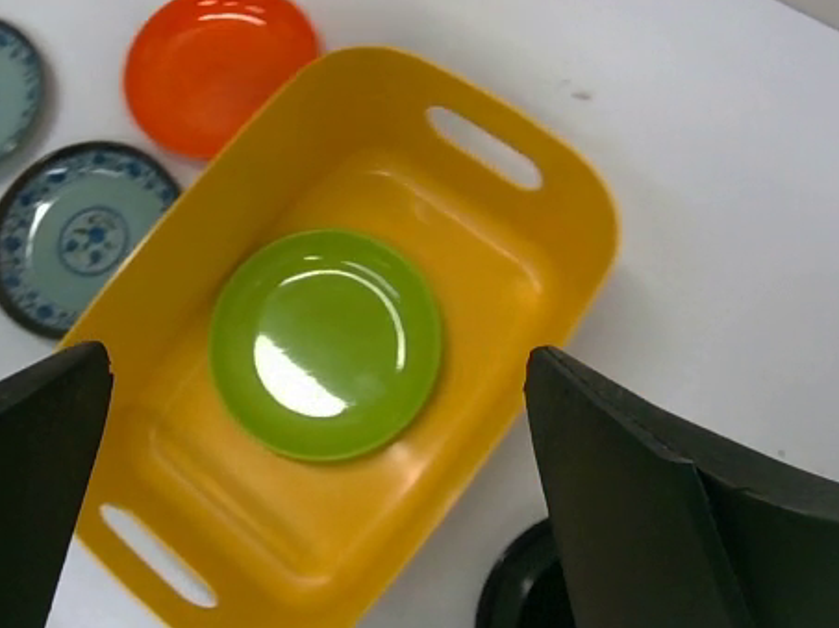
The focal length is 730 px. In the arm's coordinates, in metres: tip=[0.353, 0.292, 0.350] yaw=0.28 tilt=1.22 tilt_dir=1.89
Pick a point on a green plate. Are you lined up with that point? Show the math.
Green plate: pixel (328, 319)
Spot straight below the gripper: (396, 472)
Offset right in the picture ≈ -0.042 m
Offset up in the picture ≈ 0.096 m
Picture right, in the arm's axes = (cos(yaw), sin(yaw)) = (cos(0.28), sin(0.28)) = (0.961, 0.276)
Picture up, in the arm's axes = (-sin(yaw), cos(yaw)) = (-0.276, 0.961)
Move = offset right × picture right + offset up × picture up = -0.042 × (0.961, 0.276) + 0.096 × (-0.276, 0.961) = (-0.067, 0.081) m
New position = tip + move = (0.353, 0.292) + (-0.067, 0.081) = (0.286, 0.373) m
Length of the move = √((-0.067)² + 0.081²) = 0.105 m
Lined up (within 0.02 m)? 0.105 ≥ 0.02, so no
